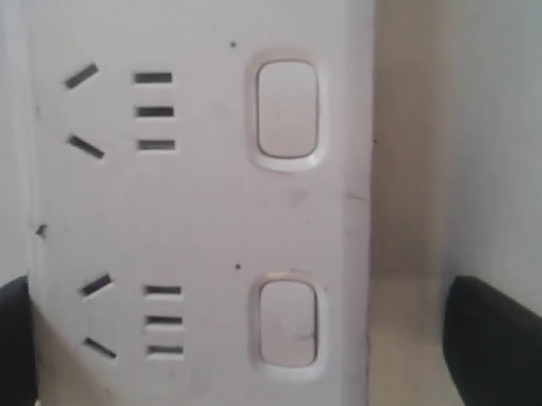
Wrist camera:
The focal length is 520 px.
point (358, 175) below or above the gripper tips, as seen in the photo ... above
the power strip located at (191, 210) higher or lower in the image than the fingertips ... higher
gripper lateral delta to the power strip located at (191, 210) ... left by 11 millimetres
